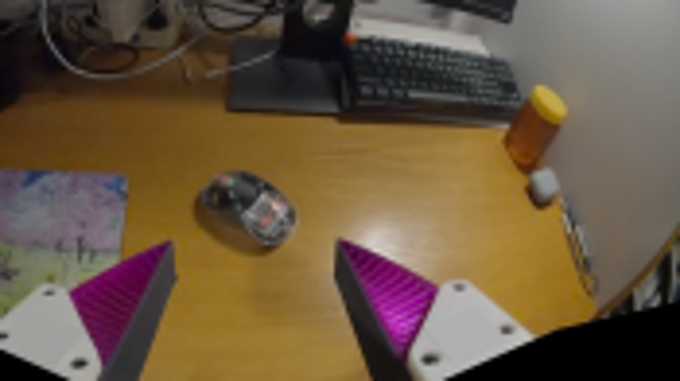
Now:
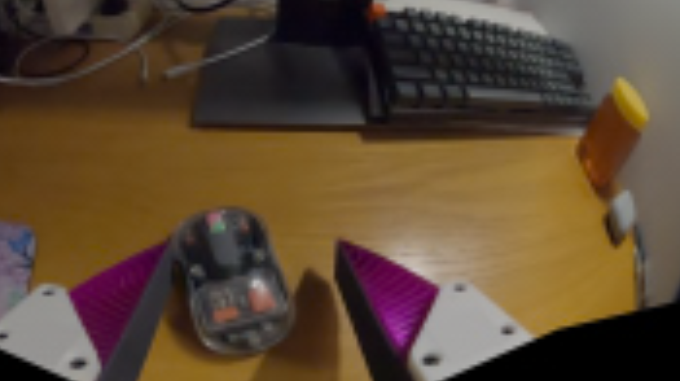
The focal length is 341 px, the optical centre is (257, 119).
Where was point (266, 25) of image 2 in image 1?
[272, 43]
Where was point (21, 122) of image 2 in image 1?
[94, 105]
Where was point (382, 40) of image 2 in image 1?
[352, 59]
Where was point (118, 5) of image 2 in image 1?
[160, 21]
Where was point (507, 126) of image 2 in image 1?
[440, 118]
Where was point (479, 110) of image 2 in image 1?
[419, 106]
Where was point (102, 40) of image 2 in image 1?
[148, 48]
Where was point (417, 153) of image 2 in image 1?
[373, 132]
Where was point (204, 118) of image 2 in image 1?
[233, 105]
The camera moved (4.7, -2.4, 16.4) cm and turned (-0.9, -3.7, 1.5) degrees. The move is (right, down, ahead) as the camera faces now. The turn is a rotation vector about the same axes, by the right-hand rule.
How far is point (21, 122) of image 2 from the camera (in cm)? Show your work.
In image 1: (94, 105)
Lens distortion: too large to triangulate
Depth ≈ 29.8 cm
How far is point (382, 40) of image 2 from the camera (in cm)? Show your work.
In image 1: (352, 59)
Lens distortion: too large to triangulate
Depth ≈ 29.6 cm
